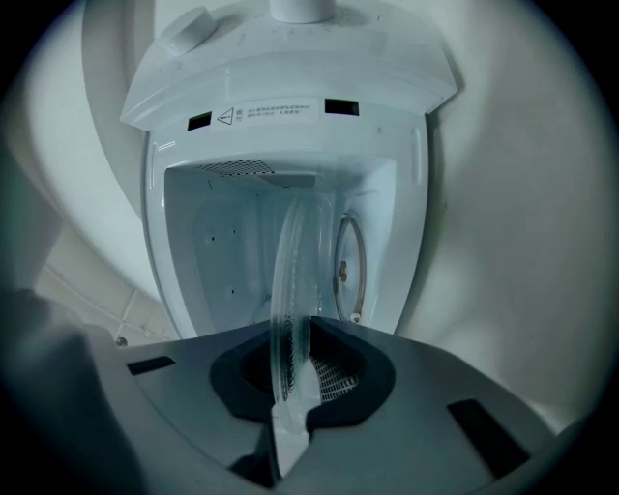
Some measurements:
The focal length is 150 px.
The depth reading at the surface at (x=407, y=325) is 12.2 centimeters.
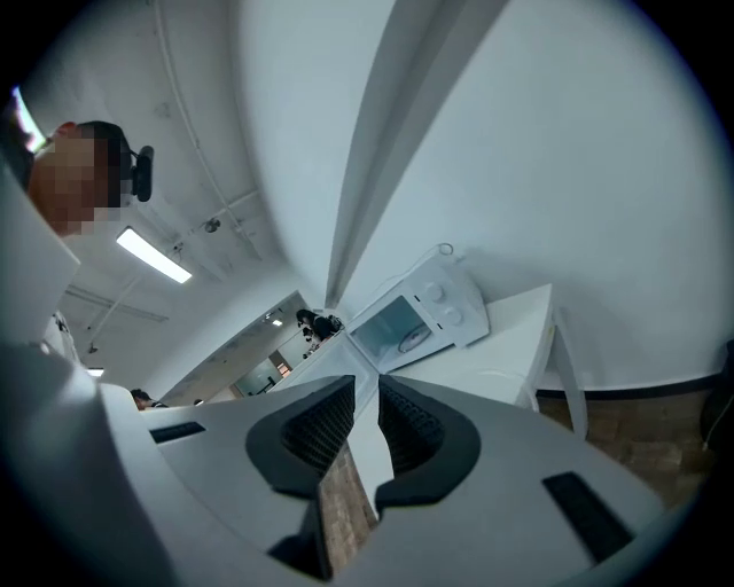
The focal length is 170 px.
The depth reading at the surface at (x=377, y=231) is 94.5 centimeters.
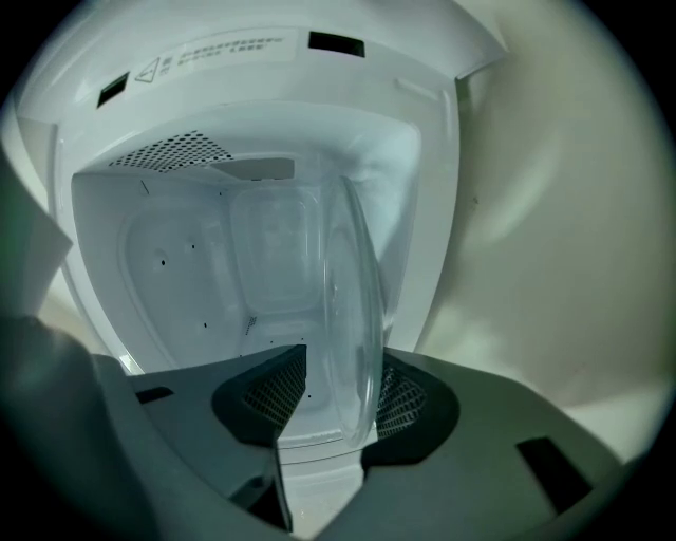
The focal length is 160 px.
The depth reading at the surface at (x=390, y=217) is 9.0 centimeters.
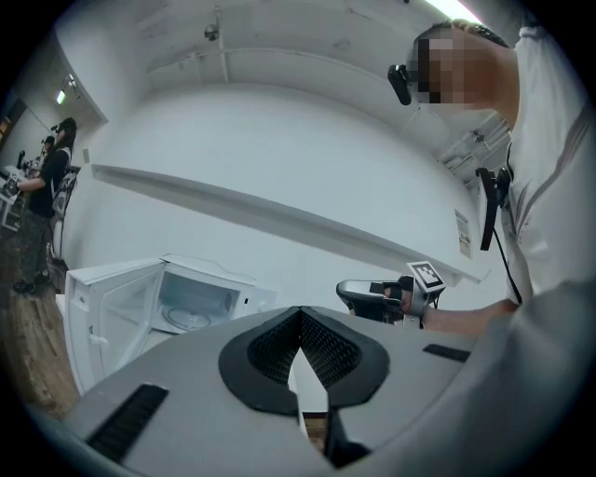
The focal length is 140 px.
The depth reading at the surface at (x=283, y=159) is 89.7 centimeters.
